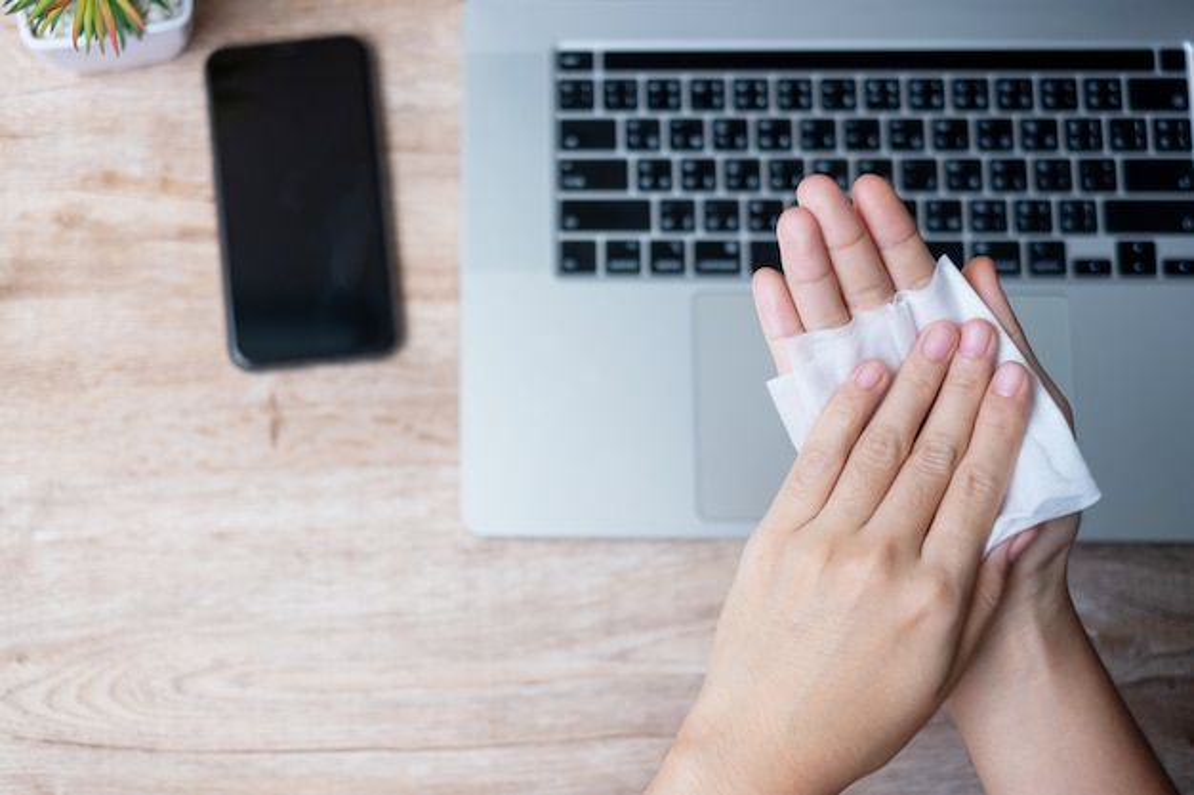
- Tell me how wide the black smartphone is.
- about 7 centimetres
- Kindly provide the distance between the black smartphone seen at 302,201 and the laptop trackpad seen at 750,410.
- about 22 centimetres
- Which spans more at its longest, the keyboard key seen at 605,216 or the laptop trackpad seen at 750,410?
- the laptop trackpad
